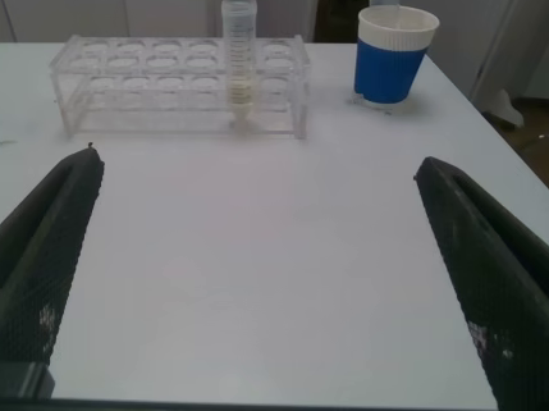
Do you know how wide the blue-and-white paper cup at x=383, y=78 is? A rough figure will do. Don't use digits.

Sixty-three millimetres

